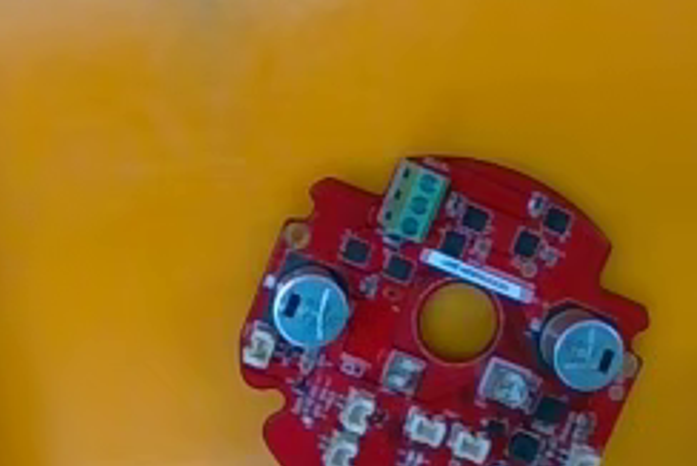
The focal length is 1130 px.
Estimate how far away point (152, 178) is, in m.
0.258
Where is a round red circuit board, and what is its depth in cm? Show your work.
Pixel: (364, 413)
Edges: (264, 279), (615, 419)
Size in the image = √((615 − 264)² + (419 − 279)²) = 378 px
Real size ≈ 9.0 cm
Distance = focal length × real size / size in the image = 1130 × 9.0 / 378 = 26.9 cm
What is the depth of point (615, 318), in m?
0.267
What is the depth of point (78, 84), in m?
0.250
